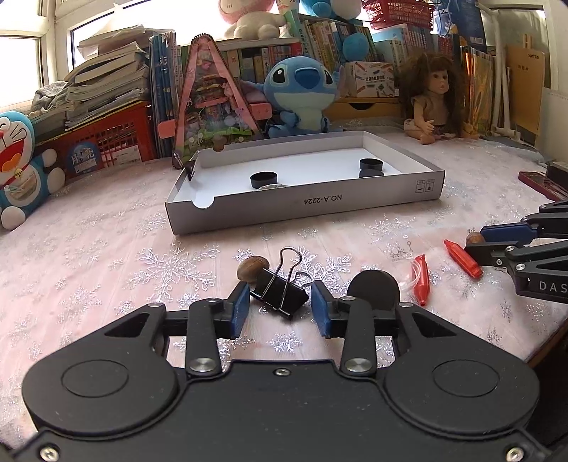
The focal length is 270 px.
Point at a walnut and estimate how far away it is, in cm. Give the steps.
Position in the image: (252, 267)
Endpoints: (242, 260), (259, 275)
Apparent size = sqrt((259 - 242)^2 + (275 - 260)^2) = 23 px
Real size ≈ 1.6 cm
Distance = focal length * real size / apparent size = 270 * 1.6 / 23 = 18.8 cm
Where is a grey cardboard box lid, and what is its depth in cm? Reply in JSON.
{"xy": [305, 204], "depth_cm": 24.9}
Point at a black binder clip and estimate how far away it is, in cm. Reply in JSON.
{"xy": [279, 290], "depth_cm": 16.1}
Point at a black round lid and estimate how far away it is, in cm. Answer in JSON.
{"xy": [373, 290], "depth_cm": 12.8}
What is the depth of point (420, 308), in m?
0.088
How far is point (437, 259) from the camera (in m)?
0.185
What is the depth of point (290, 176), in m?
0.358
